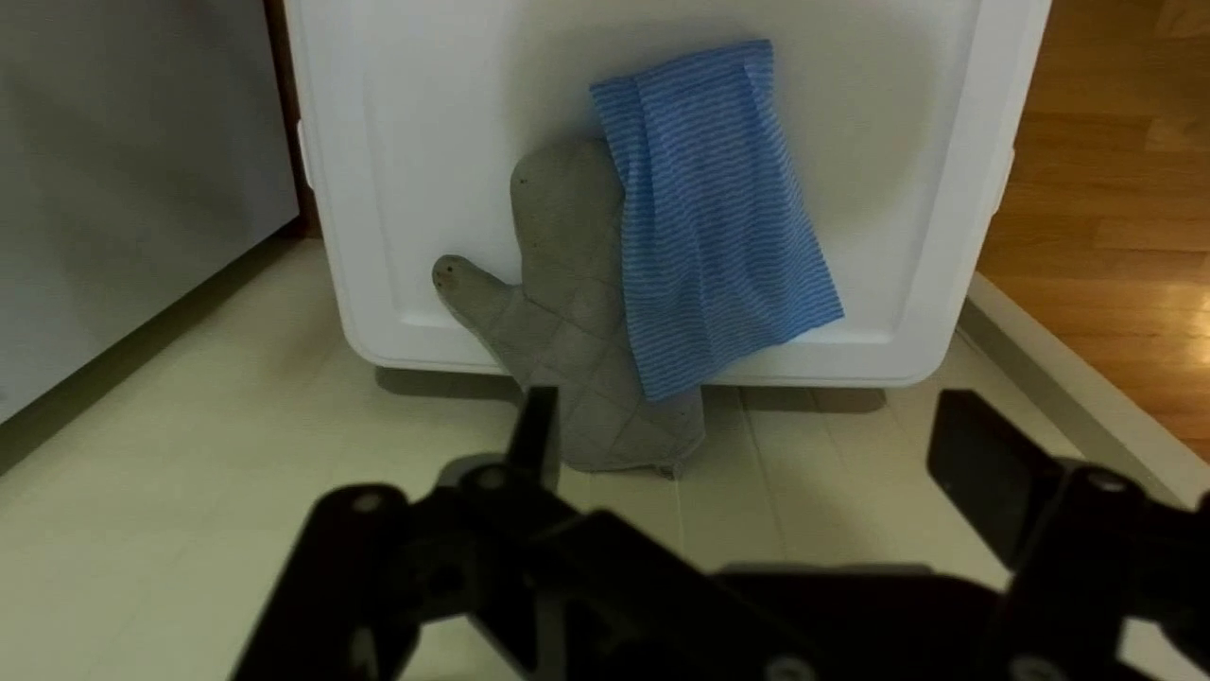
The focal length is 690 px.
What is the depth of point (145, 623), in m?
0.508
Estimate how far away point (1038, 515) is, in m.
0.124
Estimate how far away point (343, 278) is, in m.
0.619
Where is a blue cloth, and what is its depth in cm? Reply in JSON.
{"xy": [717, 217], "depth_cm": 56.3}
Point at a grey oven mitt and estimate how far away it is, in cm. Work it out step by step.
Location: (567, 313)
Opposite edges: (510, 190), (618, 470)
Apparent size = √((618 − 510)² + (470 − 190)²) = 300 px
Actual size ≈ 27.3 cm
Depth = focal length × actual size ÷ apparent size = 690 × 27.3 ÷ 300 = 62.8 cm
